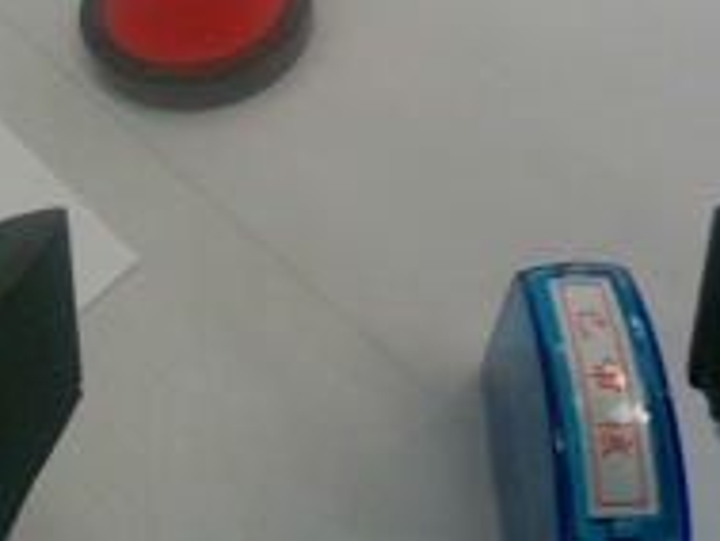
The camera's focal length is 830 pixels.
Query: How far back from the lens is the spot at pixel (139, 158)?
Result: approximately 8.9 inches
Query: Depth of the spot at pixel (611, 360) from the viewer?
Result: approximately 5.2 inches
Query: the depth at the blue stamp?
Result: approximately 5.1 inches
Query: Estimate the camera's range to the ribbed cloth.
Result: I'd need a view that shows the ribbed cloth, and this one doesn't.
